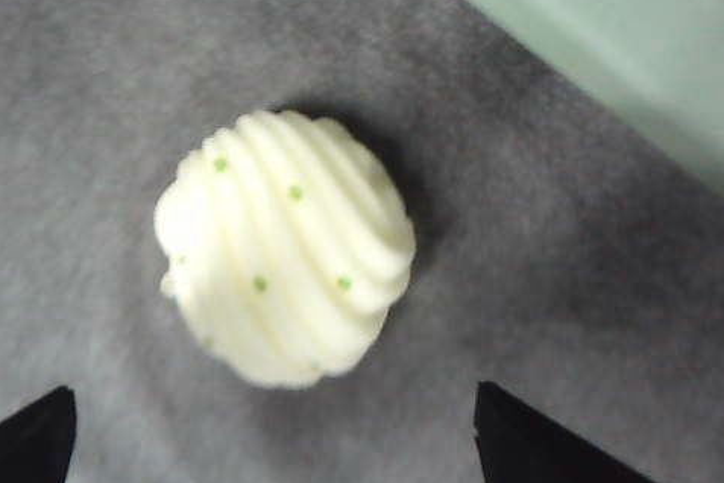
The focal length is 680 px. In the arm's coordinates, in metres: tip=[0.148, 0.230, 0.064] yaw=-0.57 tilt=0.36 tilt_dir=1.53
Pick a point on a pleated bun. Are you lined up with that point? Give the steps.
Pleated bun: at (286, 248)
Spot straight below the gripper: (294, 384)
Error right in the image ≈ -0.001 m
Error up in the image ≈ 0.028 m
Image right, in the arm's axes = (cos(yaw), sin(yaw)) = (cos(-0.57), sin(-0.57)) = (0.842, -0.540)
Image up, in the arm's axes = (-sin(yaw), cos(yaw)) = (0.540, 0.842)
Move = error right · image right + error up · image up = -0.001 · (0.842, -0.540) + 0.028 · (0.540, 0.842) = (0.014, 0.024) m
Target = tip + move = (0.148, 0.230) + (0.014, 0.024) = (0.162, 0.254) m
Length of the move = √(0.014² + 0.024²) = 0.028 m
Lined up (within 0.02 m)? 0.028 ≥ 0.02, so no
